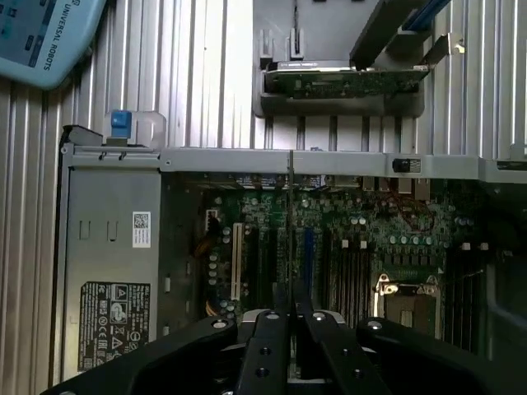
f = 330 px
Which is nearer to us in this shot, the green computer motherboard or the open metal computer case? The open metal computer case
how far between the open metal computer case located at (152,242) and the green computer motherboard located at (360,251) 0.239 m
